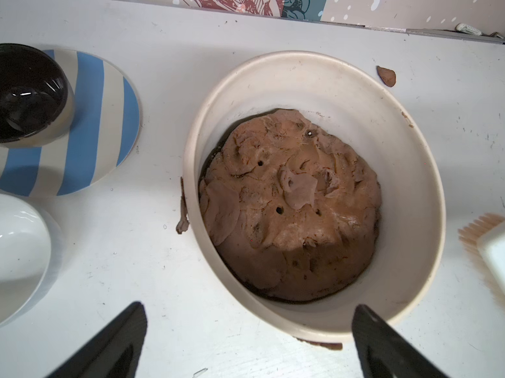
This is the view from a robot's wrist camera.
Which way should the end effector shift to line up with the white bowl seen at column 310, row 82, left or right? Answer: Right
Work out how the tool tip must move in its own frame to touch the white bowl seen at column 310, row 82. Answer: Right: 0.056 m; up: 0.079 m; forward: 0.166 m
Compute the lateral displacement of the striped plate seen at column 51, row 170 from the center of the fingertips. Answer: Left: 0.251 m
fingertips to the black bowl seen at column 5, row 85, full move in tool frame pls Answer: Left: 0.287 m; up: 0.075 m; forward: 0.217 m
